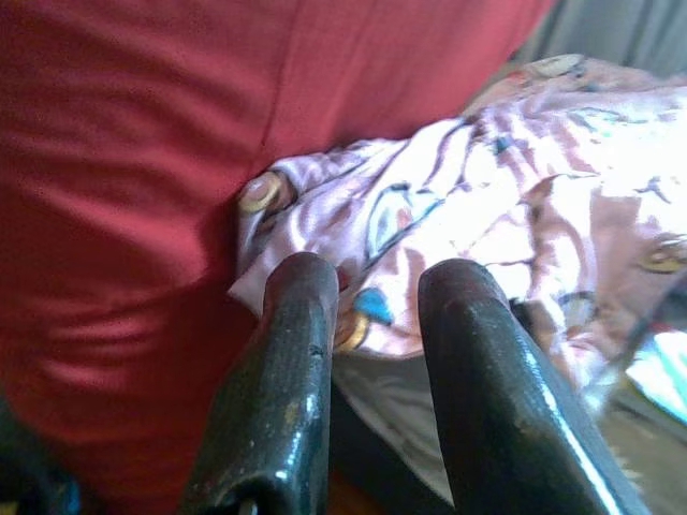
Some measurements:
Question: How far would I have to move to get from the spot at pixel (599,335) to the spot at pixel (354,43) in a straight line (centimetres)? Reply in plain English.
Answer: Straight-line distance, the spot at pixel (599,335) to the spot at pixel (354,43): 42.6 cm.

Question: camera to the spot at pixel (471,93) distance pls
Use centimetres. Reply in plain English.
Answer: The spot at pixel (471,93) is at a depth of 84.0 cm.

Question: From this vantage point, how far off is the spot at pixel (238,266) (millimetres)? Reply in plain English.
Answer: The camera sees the spot at pixel (238,266) at a depth of 548 mm.

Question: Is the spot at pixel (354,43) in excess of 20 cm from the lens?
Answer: yes

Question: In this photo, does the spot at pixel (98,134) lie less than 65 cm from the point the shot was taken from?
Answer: yes

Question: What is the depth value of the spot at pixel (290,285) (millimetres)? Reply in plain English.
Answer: Along the camera's viewing axis, the spot at pixel (290,285) is 84 mm out.

